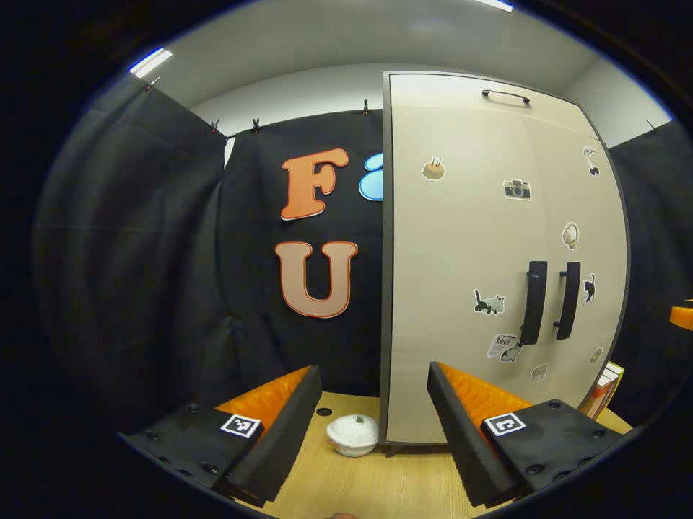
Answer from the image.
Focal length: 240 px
What's the z-distance of the spot at pixel (243, 327) from the camera? Answer in a sentence.
The distance between the lens and the spot at pixel (243, 327) is 867 millimeters.
Guess how far the spot at pixel (386, 334) is from the lens. Answer in a sentence.
From the viewpoint of this photo, the spot at pixel (386, 334) is 363 millimeters away.
What is the distance between the spot at pixel (267, 185) and the spot at pixel (187, 234), measured point to point? Answer in a sentence.
Going straight from the spot at pixel (267, 185) to the spot at pixel (187, 234) covers 419 millimeters.
Need to know how much deeper the spot at pixel (302, 240) is than the spot at pixel (540, 133). Answer in a sentence.
From the camera, the spot at pixel (302, 240) is more distant than the spot at pixel (540, 133) by 599 millimeters.
depth of the spot at pixel (297, 197)
Answer in a sentence.
Seen from the camera, the spot at pixel (297, 197) lies at a depth of 885 millimeters.
In this picture, how far from the camera is the spot at pixel (267, 185)? Answer in a sentence.
The picture puts the spot at pixel (267, 185) at a depth of 929 millimeters.
What is the distance between the camera and the spot at pixel (187, 234)? Answer in a sentence.
The camera is separated from the spot at pixel (187, 234) by 717 millimeters.
